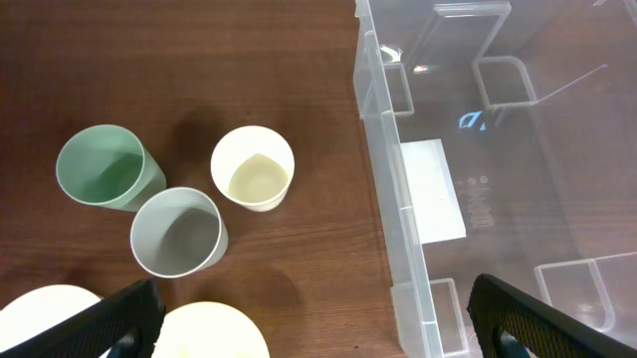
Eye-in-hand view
To crop the small cream round cup @ (177, 230) out of the photo while keeping the pale green cup @ (109, 174), which edge should you trim from: top or bottom?
bottom
From the camera's perspective, should a hand pushing the pale green cup @ (109, 174) sideways toward the gripper start on its right or left side?
left
If I tell the robot to shift its gripper rightward in the camera frame, will that help it reach the small cream round cup @ (177, 230)?
no
If I add a logo on one half, which half keeps it off the small cream round cup @ (177, 230), right or left?
right
